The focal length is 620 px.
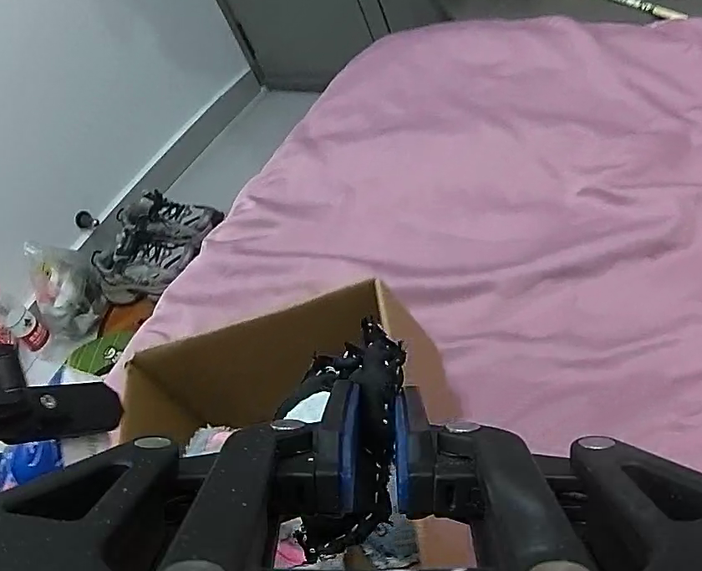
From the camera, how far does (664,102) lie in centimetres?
43.6

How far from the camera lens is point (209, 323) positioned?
465 mm

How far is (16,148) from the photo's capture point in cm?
125.4

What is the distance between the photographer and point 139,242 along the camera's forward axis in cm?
126.1

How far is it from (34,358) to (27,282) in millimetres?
175

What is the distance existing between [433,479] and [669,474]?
3.7cm

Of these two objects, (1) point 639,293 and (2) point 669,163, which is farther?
(2) point 669,163

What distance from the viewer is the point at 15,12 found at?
1.15 m

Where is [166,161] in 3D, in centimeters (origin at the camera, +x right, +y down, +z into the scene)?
(-48.5, -31.9, 156.6)

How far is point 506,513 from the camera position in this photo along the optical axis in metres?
0.07

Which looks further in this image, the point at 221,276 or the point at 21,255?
the point at 21,255

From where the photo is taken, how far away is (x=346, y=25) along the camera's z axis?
4.696ft

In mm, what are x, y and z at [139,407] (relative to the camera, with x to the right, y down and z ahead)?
(-118, 69, 331)

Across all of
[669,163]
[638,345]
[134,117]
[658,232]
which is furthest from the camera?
[134,117]

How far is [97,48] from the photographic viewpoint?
134.5cm

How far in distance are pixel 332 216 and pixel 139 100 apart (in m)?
1.19

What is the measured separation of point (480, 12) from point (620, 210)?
42.2cm

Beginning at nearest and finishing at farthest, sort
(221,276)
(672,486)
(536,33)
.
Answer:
1. (672,486)
2. (221,276)
3. (536,33)

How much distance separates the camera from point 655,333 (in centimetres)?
32.8

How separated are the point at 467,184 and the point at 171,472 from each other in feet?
1.34

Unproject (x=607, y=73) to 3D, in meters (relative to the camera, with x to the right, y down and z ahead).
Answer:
(0.216, -0.177, 0.473)

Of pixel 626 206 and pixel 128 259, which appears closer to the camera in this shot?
pixel 626 206

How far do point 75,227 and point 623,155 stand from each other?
1.33 m
